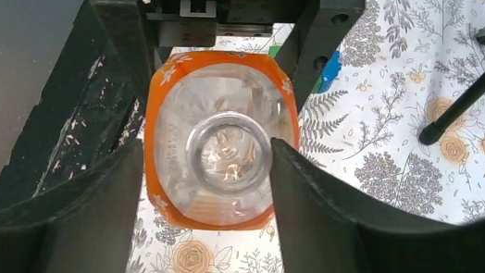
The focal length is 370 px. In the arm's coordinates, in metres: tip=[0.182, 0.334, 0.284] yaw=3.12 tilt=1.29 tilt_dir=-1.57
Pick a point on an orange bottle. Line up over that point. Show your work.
Orange bottle: pixel (218, 105)
Spot straight below the gripper: (208, 154)
Offset right in the image ≈ 0.004 m
Offset up in the image ≈ 0.024 m
Image right, in the arm's axes = (cos(yaw), sin(yaw)) = (cos(3.12), sin(3.12)) = (-1.000, 0.022)
Image up, in the arm's axes = (-sin(yaw), cos(yaw)) = (-0.022, -1.000)
Move = offset right × image right + offset up × image up = 0.004 × (-1.000, 0.022) + 0.024 × (-0.022, -1.000) = (-0.005, -0.024) m
New position = tip + move = (0.182, 0.334) + (-0.005, -0.024) = (0.177, 0.310) m
Distance to move = √((-0.005)² + (-0.024)²) = 0.025 m
Lined up before moving (within 0.02 m)? 0.025 ≥ 0.02, so no
